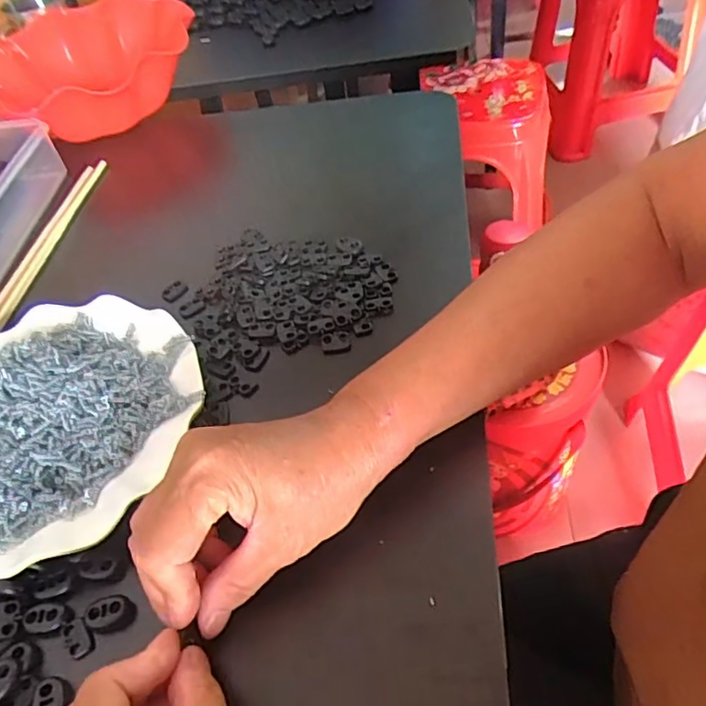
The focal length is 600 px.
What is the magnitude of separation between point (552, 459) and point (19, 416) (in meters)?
0.724

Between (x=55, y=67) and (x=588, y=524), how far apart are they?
3.715 feet

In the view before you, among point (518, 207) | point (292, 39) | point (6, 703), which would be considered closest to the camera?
point (6, 703)

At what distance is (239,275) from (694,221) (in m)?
0.284

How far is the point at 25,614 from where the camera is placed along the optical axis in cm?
28.2

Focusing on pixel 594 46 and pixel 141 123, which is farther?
pixel 594 46

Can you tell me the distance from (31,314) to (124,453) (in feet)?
0.460

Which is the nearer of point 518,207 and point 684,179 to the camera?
point 684,179

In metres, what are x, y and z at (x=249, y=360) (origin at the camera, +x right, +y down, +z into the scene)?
(-0.066, 0.005, 0.381)

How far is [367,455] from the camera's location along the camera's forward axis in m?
0.270

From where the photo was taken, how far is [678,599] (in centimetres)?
28.9

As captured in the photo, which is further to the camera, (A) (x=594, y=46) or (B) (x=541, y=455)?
(A) (x=594, y=46)

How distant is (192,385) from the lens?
347 millimetres

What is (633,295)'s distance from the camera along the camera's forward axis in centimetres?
32.5

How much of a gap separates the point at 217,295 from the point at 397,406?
0.200 metres

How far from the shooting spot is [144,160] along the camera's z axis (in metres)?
0.614

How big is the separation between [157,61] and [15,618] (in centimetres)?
50.4

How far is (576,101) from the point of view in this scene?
169.2cm

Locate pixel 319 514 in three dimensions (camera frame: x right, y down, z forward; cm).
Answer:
(-1.5, 7.1, 26.1)

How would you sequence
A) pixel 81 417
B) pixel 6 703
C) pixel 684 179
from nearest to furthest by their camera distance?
pixel 6 703, pixel 684 179, pixel 81 417

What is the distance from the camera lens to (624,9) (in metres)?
1.586

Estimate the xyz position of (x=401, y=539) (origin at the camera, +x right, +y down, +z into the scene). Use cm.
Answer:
(2.4, 9.1, 28.9)

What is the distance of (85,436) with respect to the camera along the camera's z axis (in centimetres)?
33.5
